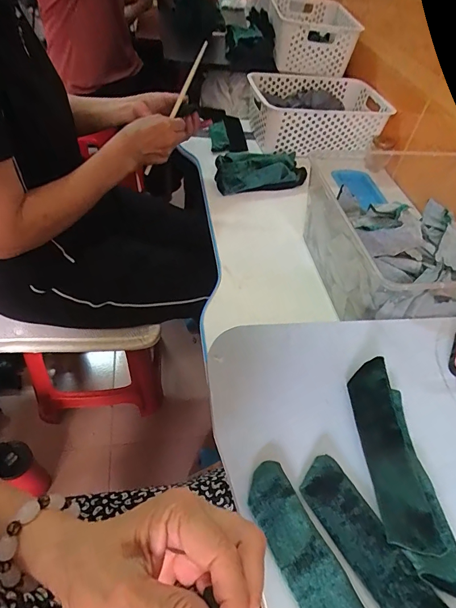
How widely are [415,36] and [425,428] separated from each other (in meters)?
0.817

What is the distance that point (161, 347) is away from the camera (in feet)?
3.848

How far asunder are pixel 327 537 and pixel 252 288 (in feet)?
1.192

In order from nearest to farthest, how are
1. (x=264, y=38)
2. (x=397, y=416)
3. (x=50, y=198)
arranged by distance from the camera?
(x=397, y=416) → (x=50, y=198) → (x=264, y=38)

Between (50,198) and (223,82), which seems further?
(223,82)

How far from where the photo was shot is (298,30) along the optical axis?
82.2 cm

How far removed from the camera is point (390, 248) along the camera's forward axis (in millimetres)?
525

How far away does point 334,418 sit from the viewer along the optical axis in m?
0.380

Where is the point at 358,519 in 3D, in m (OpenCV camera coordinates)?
(0.112, 0.185, 0.323)

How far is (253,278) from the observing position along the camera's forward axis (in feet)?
2.016

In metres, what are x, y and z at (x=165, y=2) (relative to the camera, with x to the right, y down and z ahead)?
(-0.183, -0.886, 1.106)

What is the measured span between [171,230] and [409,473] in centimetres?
59.4

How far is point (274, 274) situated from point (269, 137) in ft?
1.147

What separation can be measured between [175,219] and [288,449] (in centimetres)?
63.3

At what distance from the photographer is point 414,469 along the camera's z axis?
344 mm

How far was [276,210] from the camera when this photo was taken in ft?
2.314

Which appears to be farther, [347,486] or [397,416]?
[397,416]

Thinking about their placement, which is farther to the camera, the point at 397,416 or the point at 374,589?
the point at 397,416

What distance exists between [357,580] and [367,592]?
0.034ft

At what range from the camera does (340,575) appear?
0.291 meters

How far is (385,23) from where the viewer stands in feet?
2.898

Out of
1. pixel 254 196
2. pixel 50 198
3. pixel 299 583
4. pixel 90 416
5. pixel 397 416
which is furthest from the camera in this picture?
pixel 90 416

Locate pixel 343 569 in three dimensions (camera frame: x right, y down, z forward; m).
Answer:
(0.091, 0.209, 0.296)
